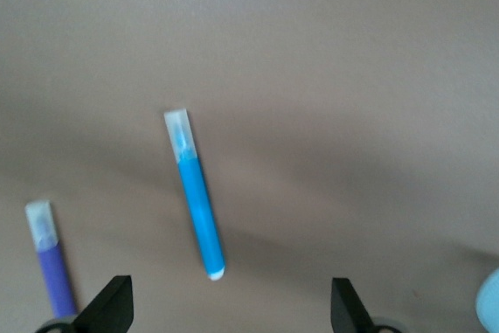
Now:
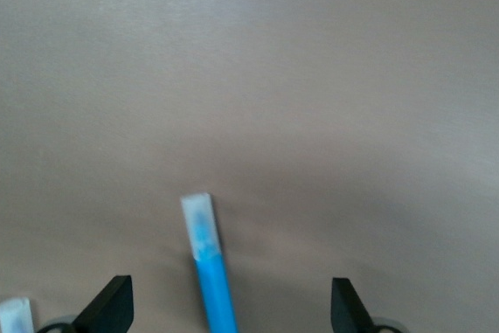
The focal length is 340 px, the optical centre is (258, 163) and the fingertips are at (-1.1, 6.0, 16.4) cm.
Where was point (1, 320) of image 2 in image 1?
[28, 216]
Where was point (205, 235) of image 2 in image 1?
[184, 142]
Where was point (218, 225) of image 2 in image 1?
[195, 134]
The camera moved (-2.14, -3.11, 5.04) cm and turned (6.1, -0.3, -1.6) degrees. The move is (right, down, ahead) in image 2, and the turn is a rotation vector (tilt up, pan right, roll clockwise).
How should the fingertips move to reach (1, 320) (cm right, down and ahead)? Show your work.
Same point in image 1: (28, 216)
Lens distortion: small
With the camera's turn undone = (28, 216) rotated by (-6.1, 0.3, 1.6) degrees = (24, 247)
Shift in y = 247 - 320 = -73 px
Pixels from centre = 247 - 163 = 84 px
Depth = (focal length × move down - pixels from centre × move ahead) / shift = (340 × (-3.11) - 84 × 5.04) / (-73) = (-1057.4 - 423.36) / (-73) = -1480.76 / (-73) = 20.3 cm
Right of the camera ≈ -15.5 cm
Down from the camera ≈ 9.5 cm
Offset = (right, down, depth) - fingertips = (-15.5, 9.5, 20.3) - (-1.1, 6.0, 16.4) = (-14.4, 3.5, 3.9) cm
Would closing now pinch that exact spot? no
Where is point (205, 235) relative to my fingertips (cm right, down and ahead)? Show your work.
Same point in image 1: (184, 142)
Lens distortion: small
With the camera's turn undone = (184, 142) rotated by (-6.1, 0.3, 1.6) degrees = (186, 176)
Shift in y = 176 - 235 = -59 px
Pixels from centre = 176 - 163 = 13 px
Depth = (focal length × move down - pixels from centre × move ahead) / shift = (340 × (-3.11) - 13 × 5.04) / (-59) = (-1057.4 - 65.52) / (-59) = -1122.92 / (-59) = 19.0 cm
Right of the camera = (x - centre x) × depth / focal length = (205 - 258) × 19.0 / 340 = -3.0 cm
Down from the camera = (y - centre y) × depth / focal length = (235 - 163) × 19.0 / 340 = 4.0 cm
Offset = (right, down, depth) - fingertips = (-3.0, 4.0, 19.0) - (-1.1, 6.0, 16.4) = (-1.9, -2.0, 2.6) cm
Would closing now pinch that exact spot? no
